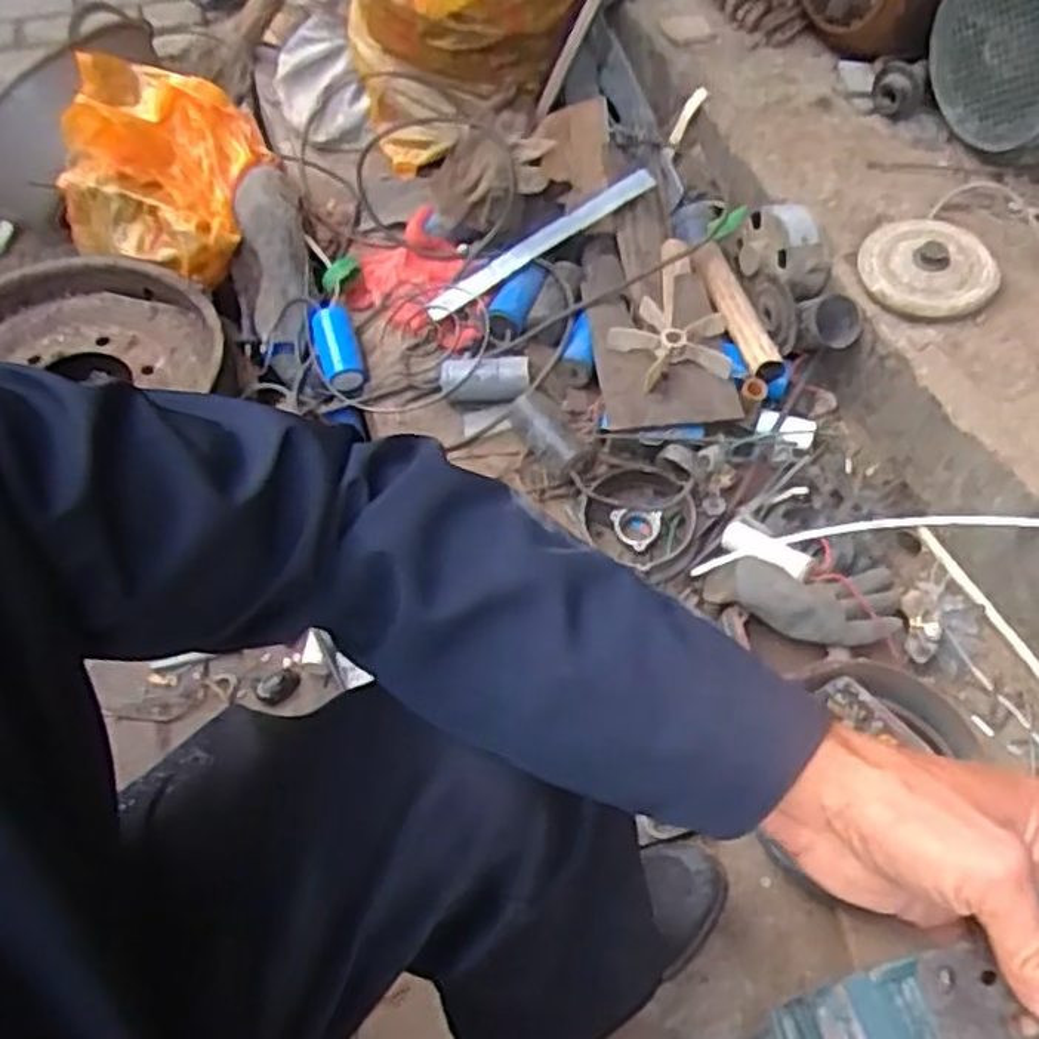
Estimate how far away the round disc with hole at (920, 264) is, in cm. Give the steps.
Edges: (857, 269), (1000, 269)
Actual span ≈ 15.7 cm
Apparent span = 1000 − 857 = 143 px
Focal length ≈ 940 px
Depth = focal length × actual span / apparent span = 940 × 15.7 / 143 = 103.2 cm
